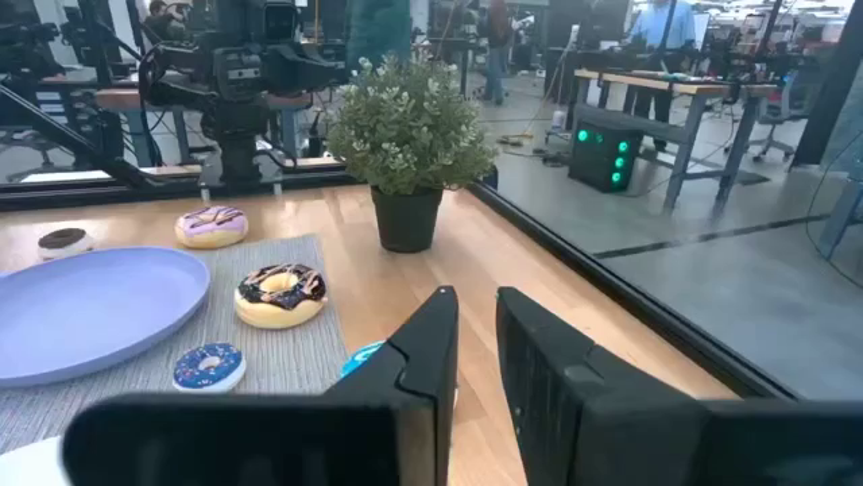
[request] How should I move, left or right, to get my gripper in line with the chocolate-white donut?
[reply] left
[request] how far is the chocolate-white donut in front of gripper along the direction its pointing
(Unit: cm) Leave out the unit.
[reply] 25.2
